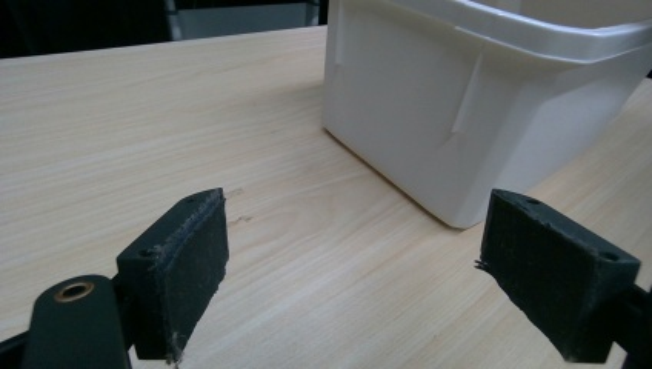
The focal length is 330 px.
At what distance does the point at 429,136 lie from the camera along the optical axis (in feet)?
0.68

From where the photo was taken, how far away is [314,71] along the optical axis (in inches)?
15.80

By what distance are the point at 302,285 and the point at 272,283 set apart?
16 millimetres

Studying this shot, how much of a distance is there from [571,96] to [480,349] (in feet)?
0.49

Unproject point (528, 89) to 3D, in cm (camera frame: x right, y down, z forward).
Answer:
(9.8, -4.6, 16.1)

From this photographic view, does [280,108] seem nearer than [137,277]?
No

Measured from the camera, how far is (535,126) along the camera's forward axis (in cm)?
18.2

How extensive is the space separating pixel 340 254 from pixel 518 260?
129 mm

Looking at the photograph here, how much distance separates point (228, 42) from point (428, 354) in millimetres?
442

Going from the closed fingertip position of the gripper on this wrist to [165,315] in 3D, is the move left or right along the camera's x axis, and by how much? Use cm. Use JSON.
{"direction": "left", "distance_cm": 4.1}

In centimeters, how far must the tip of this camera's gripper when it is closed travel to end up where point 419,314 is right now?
9.8

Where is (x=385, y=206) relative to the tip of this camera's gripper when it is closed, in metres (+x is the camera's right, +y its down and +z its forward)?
(0.032, 0.008, 0.125)

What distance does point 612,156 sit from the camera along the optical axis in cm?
31.5

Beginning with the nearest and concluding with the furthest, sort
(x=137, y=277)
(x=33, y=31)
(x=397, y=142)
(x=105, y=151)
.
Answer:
(x=137, y=277) < (x=397, y=142) < (x=105, y=151) < (x=33, y=31)

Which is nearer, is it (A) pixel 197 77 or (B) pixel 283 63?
(A) pixel 197 77

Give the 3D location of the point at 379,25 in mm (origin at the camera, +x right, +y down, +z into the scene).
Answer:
(33, -100, 209)

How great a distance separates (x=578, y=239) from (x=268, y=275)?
0.497 ft

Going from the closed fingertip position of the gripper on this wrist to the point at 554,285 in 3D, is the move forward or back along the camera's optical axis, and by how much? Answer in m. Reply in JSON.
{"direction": "back", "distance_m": 0.040}

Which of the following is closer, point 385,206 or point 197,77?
point 385,206

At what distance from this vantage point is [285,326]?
0.549ft

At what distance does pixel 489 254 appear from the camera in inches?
3.70

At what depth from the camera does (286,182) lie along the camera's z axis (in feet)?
0.81

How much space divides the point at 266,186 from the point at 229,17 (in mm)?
1252

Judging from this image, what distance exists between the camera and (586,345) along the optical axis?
69 mm

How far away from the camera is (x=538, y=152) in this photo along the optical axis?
217 mm

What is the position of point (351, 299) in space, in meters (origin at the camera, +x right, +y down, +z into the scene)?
(0.014, 0.062, 0.182)

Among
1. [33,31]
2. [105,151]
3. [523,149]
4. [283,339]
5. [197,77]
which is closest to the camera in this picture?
[283,339]
